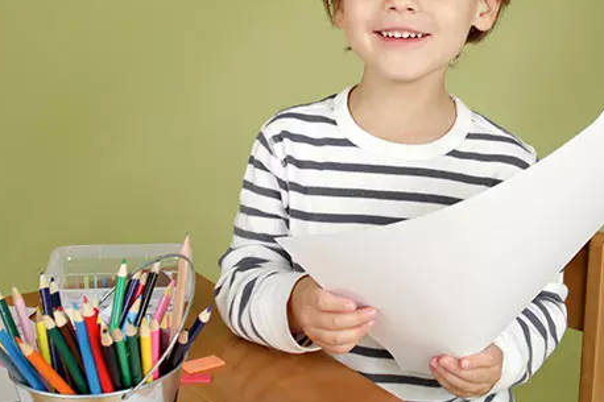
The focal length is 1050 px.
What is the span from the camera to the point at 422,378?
42.8 inches

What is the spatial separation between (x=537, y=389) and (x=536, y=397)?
0.07 ft

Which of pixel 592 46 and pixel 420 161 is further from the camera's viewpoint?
pixel 592 46

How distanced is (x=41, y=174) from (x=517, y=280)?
164 cm

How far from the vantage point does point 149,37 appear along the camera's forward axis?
2286 millimetres

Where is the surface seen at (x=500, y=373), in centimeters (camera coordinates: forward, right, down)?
(95, 18, 15)

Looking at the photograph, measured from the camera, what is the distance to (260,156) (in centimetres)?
118

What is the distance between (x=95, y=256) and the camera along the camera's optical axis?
4.22ft

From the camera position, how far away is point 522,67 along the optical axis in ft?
7.29

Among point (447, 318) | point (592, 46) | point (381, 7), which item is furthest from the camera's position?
point (592, 46)

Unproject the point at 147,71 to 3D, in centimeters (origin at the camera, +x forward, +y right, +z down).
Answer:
(229, -34, -28)

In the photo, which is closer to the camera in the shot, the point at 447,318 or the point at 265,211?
the point at 447,318

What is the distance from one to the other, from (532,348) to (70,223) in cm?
151

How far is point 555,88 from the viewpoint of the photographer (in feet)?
7.23

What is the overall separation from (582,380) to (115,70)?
4.63ft

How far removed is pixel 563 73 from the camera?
2194 mm

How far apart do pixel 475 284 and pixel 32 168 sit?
5.40 ft

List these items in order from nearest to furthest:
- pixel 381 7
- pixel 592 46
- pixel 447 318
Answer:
1. pixel 447 318
2. pixel 381 7
3. pixel 592 46

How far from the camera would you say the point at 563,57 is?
2.19 m

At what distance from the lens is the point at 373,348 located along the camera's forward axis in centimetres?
110

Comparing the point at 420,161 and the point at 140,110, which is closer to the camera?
the point at 420,161

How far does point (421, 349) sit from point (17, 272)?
1564mm

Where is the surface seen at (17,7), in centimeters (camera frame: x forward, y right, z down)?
(222, -61, -41)
